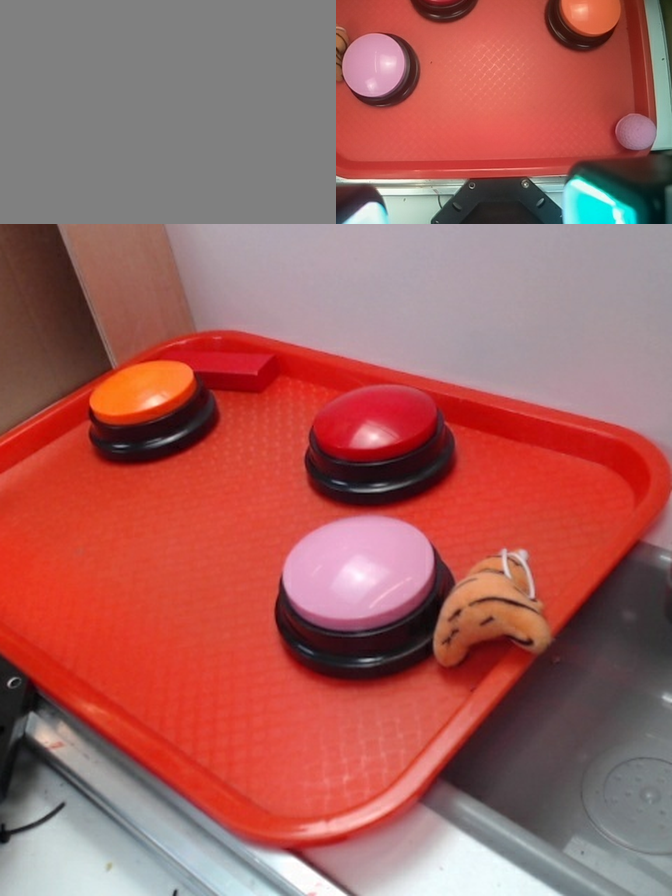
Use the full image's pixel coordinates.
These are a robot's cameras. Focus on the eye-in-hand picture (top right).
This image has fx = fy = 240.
[request] What does the pink ball at x=635, y=130 measure across? In mm, please.
[reply] ~45 mm
[request] I'm wondering how far the pink ball at x=635, y=130 is from the orange-capped button at x=589, y=6. In mm, please.
[reply] ~147 mm
